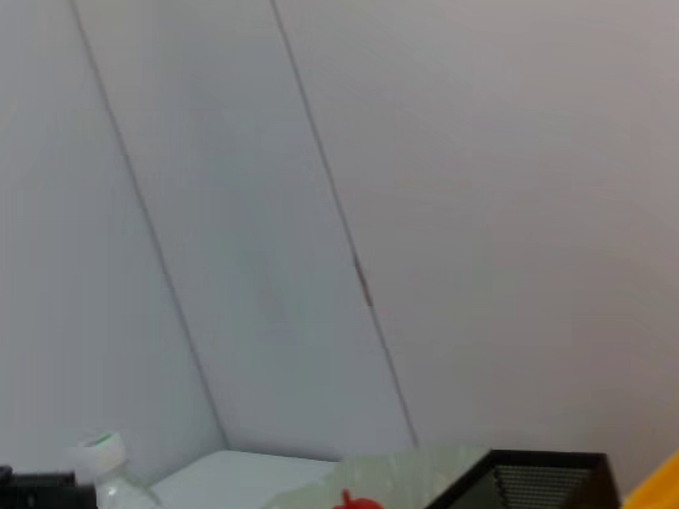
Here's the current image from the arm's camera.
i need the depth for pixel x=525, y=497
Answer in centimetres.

About 41.1 cm from the camera.

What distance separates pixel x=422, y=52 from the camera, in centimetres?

Maybe 55.6 cm.

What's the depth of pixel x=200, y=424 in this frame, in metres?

Its depth is about 1.011 m.

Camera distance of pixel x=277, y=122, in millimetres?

716 mm, roughly.

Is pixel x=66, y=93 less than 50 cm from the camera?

no

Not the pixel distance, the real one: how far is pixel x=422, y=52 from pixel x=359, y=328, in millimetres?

roughly 277 mm

